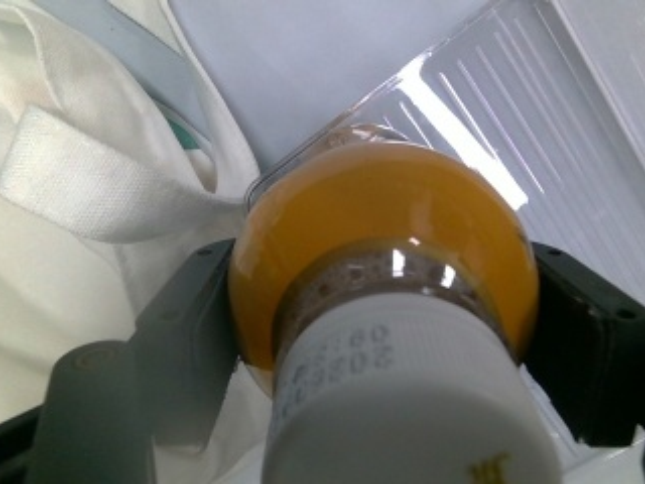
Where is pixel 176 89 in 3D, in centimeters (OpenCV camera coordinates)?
(-7.1, -7.4, 21.4)

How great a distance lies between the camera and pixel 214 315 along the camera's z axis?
0.273 ft

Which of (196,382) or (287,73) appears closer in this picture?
(196,382)

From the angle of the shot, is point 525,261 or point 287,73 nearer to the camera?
point 525,261

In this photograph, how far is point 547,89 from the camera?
208mm

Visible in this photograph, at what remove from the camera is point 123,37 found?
0.686 ft

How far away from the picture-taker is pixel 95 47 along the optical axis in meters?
0.158

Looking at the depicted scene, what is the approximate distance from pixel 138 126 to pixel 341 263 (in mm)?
121

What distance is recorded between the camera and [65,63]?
140 millimetres

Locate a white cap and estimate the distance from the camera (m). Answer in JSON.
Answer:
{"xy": [404, 394], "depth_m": 0.050}

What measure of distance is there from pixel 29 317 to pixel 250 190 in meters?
0.179

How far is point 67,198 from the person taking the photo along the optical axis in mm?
111

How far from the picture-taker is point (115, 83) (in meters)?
0.158

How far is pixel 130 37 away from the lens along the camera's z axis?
20.9cm

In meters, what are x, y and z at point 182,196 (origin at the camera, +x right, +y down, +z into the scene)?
(-0.040, -0.013, 0.127)

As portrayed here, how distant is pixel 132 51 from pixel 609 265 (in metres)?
0.268

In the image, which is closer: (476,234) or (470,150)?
(476,234)

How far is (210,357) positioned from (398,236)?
4.0 centimetres
